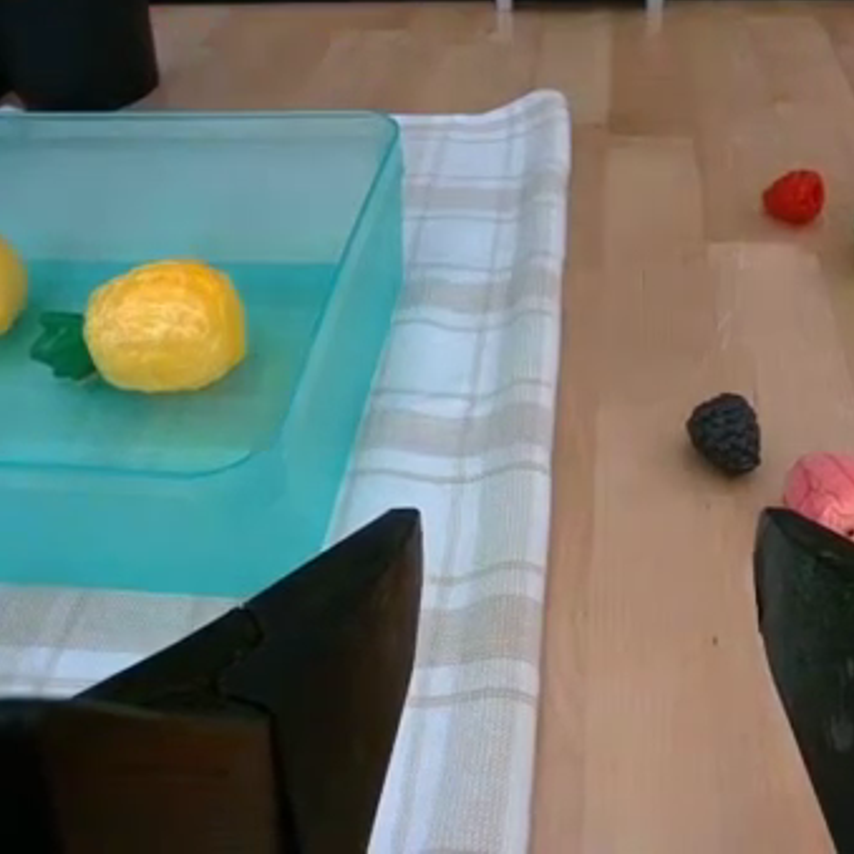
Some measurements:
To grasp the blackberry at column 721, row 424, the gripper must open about 2 centimetres.
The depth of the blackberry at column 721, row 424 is 26 centimetres.
